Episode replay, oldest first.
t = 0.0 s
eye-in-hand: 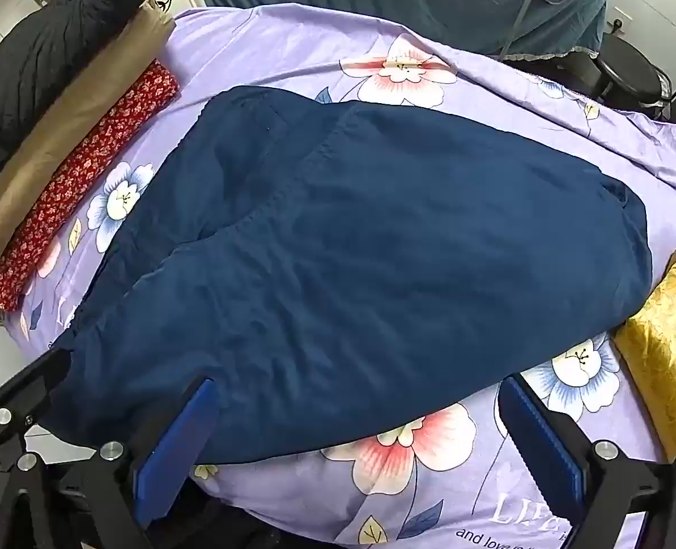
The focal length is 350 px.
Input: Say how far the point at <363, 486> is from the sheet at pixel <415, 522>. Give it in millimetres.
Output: 77 mm
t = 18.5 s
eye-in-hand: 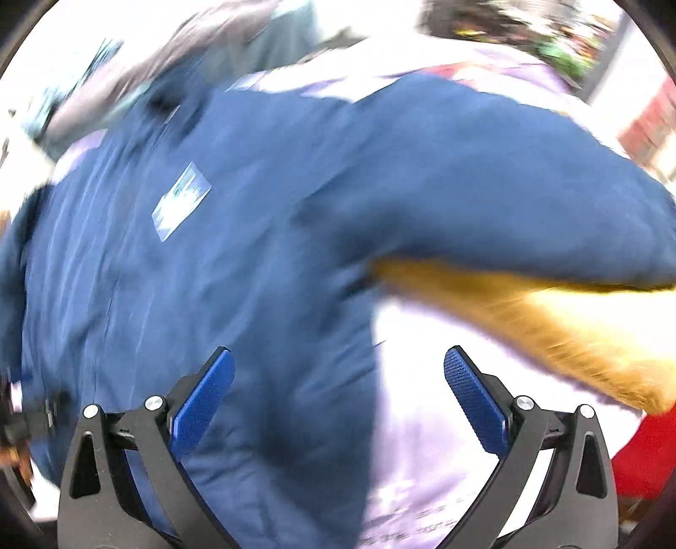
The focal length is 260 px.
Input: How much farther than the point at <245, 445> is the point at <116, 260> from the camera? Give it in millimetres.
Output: 42 mm
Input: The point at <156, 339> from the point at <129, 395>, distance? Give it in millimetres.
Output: 79 mm
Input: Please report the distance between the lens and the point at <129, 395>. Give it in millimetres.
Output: 189 mm
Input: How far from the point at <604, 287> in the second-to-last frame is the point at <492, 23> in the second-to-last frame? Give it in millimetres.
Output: 874 mm
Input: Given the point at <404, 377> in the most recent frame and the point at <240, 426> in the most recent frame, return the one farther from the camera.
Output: The point at <404, 377> in the most recent frame
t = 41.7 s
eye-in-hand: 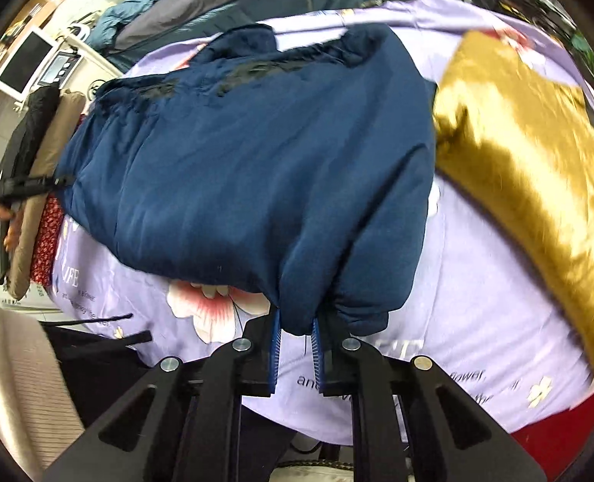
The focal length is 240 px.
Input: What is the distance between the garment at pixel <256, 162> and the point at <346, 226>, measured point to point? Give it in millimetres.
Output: 68 mm
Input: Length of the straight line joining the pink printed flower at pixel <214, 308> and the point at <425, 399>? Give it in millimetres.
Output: 246 mm
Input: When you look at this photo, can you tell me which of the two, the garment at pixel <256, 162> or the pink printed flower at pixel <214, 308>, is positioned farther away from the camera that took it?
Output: The pink printed flower
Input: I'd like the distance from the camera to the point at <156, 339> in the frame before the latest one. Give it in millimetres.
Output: 208 mm
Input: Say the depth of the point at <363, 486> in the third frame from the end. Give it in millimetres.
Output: 334 mm
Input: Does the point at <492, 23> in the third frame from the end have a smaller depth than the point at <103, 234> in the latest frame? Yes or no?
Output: No
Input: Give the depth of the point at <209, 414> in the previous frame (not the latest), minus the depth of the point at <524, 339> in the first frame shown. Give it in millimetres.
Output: -174 mm
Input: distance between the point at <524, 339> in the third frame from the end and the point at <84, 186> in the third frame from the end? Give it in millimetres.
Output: 628 mm
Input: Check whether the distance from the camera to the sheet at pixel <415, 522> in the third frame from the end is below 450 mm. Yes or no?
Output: Yes
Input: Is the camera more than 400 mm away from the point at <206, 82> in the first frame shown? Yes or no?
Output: Yes
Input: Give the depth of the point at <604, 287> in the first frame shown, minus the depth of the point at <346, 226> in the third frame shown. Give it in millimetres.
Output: 141 mm
